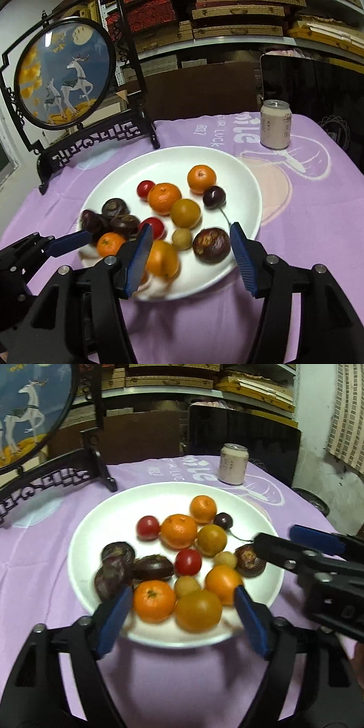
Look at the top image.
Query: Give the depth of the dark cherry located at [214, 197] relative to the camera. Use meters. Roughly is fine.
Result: ~0.21 meters.
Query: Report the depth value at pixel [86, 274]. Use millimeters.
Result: ~73 millimeters.
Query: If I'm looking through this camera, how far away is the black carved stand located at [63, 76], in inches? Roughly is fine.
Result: ~11 inches.
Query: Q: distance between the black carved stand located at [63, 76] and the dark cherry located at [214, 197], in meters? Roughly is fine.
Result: ~0.45 meters.
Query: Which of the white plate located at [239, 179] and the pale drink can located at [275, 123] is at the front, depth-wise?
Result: The white plate.
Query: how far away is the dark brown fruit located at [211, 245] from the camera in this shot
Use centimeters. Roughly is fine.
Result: ~16 centimeters.
